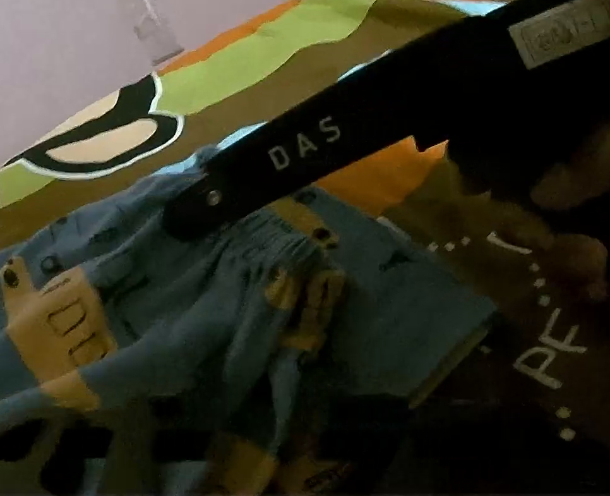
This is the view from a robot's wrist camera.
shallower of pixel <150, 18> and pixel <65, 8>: pixel <65, 8>
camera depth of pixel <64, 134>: 35.0 cm
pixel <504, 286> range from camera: 19.9 cm
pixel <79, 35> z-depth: 39.4 cm
